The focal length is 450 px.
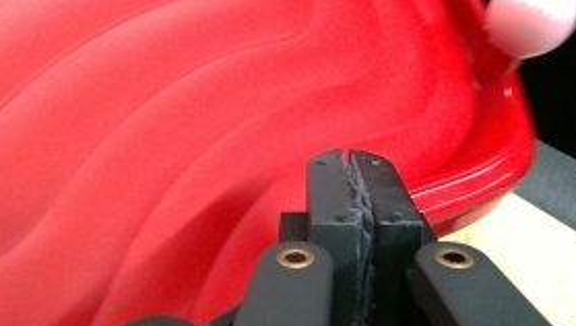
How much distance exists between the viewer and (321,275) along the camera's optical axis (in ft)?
0.223

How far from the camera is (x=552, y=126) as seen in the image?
4.535 feet

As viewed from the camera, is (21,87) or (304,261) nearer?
(304,261)

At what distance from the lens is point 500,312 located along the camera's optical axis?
0.193 ft

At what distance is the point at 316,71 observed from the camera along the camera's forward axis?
0.143m

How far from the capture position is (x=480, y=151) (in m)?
0.157

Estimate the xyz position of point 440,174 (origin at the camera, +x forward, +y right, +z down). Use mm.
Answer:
(147, 51, 4)

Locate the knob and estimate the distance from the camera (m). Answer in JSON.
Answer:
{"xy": [533, 13], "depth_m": 0.155}

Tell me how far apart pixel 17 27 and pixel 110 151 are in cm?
3.3

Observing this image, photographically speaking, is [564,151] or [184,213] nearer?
[184,213]

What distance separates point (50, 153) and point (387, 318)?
0.255 feet

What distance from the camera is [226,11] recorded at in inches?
5.16

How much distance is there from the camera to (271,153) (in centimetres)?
12.6

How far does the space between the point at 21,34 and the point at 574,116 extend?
60.56 inches

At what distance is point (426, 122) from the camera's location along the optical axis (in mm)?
163

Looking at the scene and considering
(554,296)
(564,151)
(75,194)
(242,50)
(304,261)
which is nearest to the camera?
(304,261)

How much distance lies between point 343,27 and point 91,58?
0.082m

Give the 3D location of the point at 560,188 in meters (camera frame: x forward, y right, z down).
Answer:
(1.455, 0.908, 0.086)
